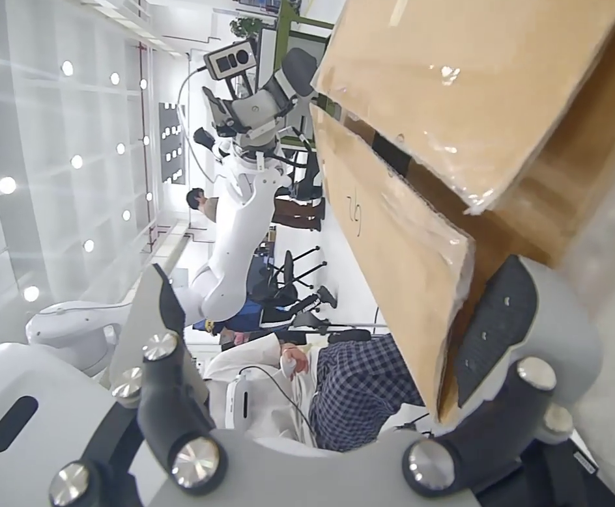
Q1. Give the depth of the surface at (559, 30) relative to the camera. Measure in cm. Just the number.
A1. 7.5

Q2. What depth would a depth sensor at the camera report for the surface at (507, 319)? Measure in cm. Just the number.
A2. 7.9

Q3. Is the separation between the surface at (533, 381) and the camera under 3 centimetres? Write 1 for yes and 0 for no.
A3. 0

